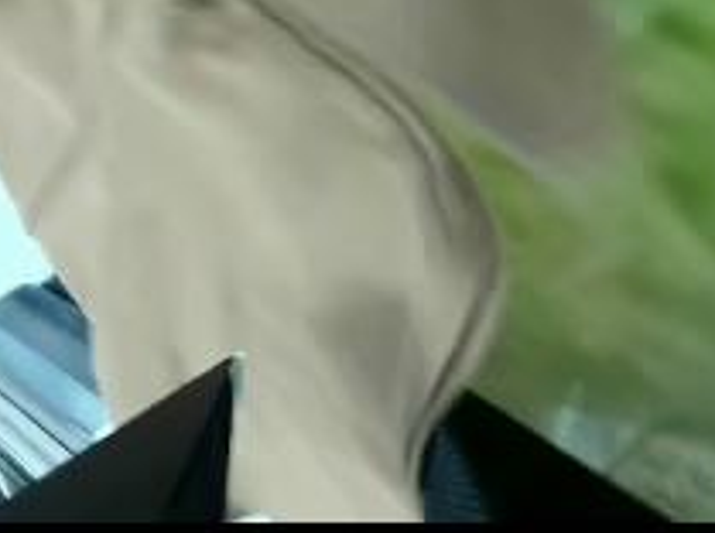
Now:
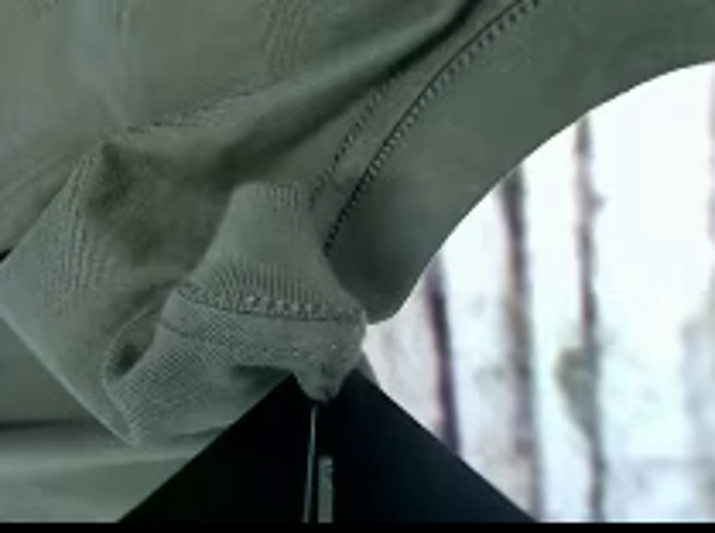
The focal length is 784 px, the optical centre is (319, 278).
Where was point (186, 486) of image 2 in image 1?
on the gripper
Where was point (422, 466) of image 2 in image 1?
on the gripper
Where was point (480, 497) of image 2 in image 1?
on the gripper
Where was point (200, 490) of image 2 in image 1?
on the gripper
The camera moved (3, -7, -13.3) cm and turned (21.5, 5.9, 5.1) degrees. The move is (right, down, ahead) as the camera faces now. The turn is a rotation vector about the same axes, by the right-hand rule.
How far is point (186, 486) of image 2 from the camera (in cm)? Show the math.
Match in image 1: it moves with the camera, so can't triangulate
Depth by eye ≈ 13.0 cm
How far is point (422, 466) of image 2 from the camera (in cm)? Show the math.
Match in image 1: it moves with the camera, so can't triangulate
Depth by eye ≈ 13.9 cm
